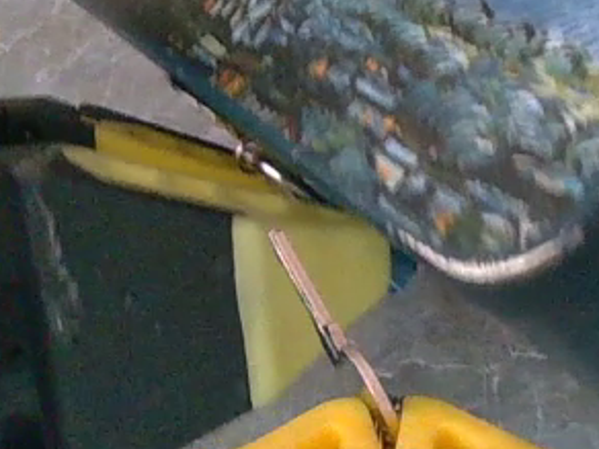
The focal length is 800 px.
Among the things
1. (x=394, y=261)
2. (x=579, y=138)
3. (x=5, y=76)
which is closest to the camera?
(x=579, y=138)

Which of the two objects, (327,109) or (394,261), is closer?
(327,109)

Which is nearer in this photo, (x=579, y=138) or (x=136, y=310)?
(x=579, y=138)

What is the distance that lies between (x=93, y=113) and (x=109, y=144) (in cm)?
1.7

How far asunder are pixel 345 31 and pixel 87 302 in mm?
62

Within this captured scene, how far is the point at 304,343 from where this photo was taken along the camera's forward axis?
150mm

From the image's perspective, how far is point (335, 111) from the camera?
0.130 meters

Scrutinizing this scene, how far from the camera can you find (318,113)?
0.132m

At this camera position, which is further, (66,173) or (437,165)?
(66,173)

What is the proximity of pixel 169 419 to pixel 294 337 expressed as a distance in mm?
25

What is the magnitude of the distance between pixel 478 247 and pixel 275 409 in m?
0.161

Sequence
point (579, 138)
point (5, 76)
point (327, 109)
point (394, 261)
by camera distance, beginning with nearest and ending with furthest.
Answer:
point (579, 138), point (327, 109), point (394, 261), point (5, 76)

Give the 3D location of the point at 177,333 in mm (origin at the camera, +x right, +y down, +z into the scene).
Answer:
(-20, 18, 141)

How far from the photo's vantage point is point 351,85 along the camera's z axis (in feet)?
0.428

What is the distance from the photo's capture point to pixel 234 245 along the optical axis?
0.138m

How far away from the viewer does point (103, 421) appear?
142 millimetres

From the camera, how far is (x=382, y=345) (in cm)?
23.0

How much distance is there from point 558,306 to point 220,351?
0.060 metres

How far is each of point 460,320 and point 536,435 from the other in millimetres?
36

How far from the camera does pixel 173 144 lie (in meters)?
0.183

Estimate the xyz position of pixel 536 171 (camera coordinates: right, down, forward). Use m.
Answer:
(0.031, -0.007, 0.103)

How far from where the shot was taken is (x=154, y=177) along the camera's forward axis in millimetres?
146

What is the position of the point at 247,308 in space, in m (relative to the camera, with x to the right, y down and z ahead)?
(-0.009, 0.014, 0.142)
